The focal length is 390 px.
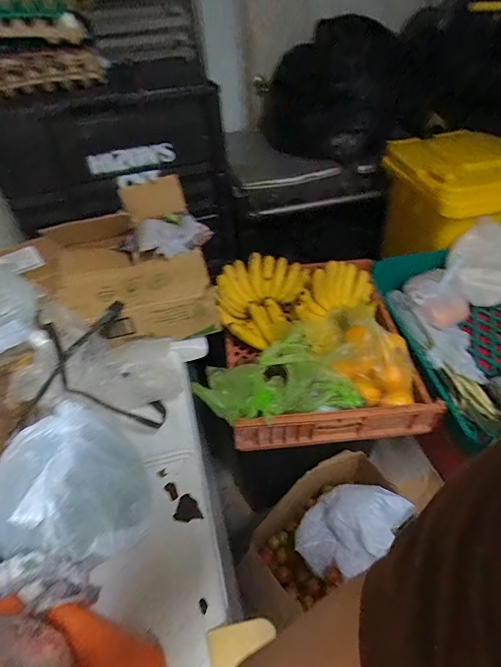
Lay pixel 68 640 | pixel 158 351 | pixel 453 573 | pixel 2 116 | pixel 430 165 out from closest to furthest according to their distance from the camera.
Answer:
pixel 453 573 < pixel 68 640 < pixel 158 351 < pixel 2 116 < pixel 430 165

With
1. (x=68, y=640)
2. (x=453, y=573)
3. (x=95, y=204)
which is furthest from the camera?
(x=95, y=204)

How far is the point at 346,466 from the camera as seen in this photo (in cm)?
122.9

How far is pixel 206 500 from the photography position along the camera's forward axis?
0.62 metres

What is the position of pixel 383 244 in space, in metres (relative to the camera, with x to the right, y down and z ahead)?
(0.593, -0.395, 1.732)

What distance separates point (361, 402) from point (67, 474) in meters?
0.61

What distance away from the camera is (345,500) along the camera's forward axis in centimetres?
110.4

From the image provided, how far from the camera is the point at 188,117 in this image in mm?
1073

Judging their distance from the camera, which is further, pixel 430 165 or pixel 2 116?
pixel 430 165

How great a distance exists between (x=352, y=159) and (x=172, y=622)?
5.148 ft

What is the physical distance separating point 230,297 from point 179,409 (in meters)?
0.49

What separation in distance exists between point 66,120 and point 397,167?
1.02 m

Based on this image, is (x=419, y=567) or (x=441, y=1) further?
(x=441, y=1)

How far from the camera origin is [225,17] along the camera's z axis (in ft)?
5.44

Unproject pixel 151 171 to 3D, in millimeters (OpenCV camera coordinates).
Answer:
(-286, -467, 1125)

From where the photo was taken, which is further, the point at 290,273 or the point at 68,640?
the point at 290,273

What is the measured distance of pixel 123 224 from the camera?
2.603 ft

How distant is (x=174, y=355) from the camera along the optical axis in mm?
808

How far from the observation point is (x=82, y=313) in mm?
721

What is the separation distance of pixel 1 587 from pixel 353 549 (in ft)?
2.94

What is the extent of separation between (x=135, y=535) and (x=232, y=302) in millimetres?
689

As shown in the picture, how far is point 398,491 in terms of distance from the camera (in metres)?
1.14

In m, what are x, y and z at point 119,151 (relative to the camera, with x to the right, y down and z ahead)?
(-0.358, -0.498, 1.067)
